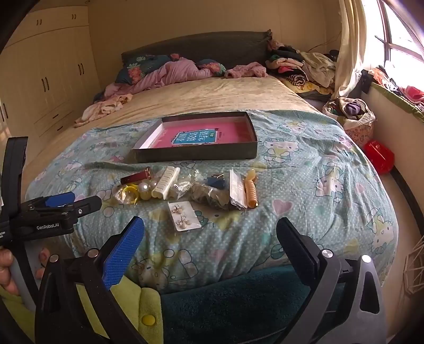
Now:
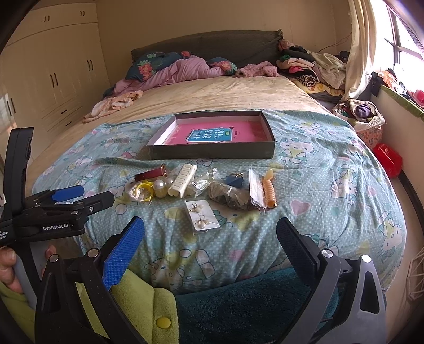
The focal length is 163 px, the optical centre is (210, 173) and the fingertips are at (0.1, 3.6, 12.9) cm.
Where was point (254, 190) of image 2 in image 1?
[234, 190]
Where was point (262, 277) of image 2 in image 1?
[244, 276]
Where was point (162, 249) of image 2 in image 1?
[147, 249]
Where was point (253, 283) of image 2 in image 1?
[234, 282]
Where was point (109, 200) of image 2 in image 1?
[97, 204]
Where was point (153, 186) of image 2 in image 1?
[138, 189]
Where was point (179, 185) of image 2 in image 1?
[161, 187]
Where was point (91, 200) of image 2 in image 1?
[80, 204]
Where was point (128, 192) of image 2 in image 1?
[114, 195]
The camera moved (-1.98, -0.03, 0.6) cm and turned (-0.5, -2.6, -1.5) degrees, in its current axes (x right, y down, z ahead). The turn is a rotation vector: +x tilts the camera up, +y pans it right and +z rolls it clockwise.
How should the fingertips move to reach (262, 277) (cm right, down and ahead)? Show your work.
In image 1: (244, 276)
Lens distortion: too large to triangulate
Estimated depth ≈ 17.9 cm
Right of the camera ≈ 7.0 cm
Down from the camera ≈ 14.0 cm
From the fingertips = (right, down, depth) - fingertips = (7.0, 14.0, 17.9) - (0.1, 3.6, 12.9) = (6.9, 10.4, 5.0) cm
Between the fingers? no
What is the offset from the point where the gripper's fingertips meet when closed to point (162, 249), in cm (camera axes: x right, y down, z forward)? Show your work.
In image 1: (147, 249)
Lens distortion: too large to triangulate
Estimated depth ≈ 23.4 cm
Right of the camera ≈ -7.8 cm
Down from the camera ≈ 12.2 cm
From the fingertips = (right, down, depth) - fingertips = (-7.8, 12.2, 23.4) - (0.1, 3.6, 12.9) = (-7.9, 8.6, 10.5) cm
Between the fingers? no
